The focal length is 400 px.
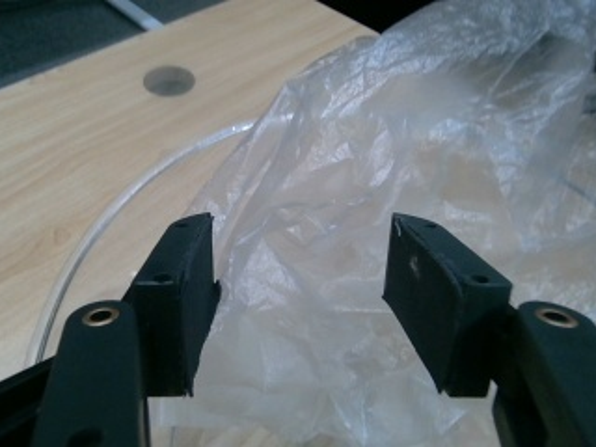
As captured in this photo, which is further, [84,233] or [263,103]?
[263,103]

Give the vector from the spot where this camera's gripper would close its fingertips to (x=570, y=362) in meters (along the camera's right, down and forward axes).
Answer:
(0.037, 0.012, -0.055)

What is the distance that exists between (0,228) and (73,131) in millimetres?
105

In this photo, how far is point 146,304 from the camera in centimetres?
6.9

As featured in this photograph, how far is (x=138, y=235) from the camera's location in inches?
10.92

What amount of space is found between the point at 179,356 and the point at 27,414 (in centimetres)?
2.5

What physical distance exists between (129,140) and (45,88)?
4.28 inches

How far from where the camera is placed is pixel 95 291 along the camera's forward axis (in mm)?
248

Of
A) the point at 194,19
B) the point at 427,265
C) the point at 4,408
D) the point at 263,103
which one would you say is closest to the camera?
the point at 4,408

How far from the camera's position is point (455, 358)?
0.249 feet

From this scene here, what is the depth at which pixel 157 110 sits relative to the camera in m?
0.356

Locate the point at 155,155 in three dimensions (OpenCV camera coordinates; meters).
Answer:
(-0.118, -0.056, 0.324)

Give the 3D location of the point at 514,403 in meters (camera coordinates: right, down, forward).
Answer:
(0.035, 0.029, 0.069)

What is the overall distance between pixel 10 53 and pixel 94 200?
150.9 cm

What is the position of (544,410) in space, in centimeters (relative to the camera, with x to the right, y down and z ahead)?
(3.2, 2.5, 5.6)

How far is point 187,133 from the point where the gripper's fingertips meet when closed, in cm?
26.6

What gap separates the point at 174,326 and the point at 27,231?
254mm

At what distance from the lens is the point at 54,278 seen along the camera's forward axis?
9.74 inches

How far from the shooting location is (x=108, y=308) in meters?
0.066

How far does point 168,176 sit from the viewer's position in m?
0.314

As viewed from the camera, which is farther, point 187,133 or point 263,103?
point 263,103

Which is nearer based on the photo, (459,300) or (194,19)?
(459,300)

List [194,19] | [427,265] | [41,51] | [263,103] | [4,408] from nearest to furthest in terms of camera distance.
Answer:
[4,408] → [427,265] → [263,103] → [194,19] → [41,51]

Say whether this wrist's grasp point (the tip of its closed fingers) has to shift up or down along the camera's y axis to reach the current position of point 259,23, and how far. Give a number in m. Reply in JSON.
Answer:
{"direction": "up", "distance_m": 0.243}

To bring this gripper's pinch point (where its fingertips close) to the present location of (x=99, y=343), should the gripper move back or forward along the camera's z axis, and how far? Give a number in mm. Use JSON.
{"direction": "back", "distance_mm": 55}

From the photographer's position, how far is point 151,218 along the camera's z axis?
0.941 ft
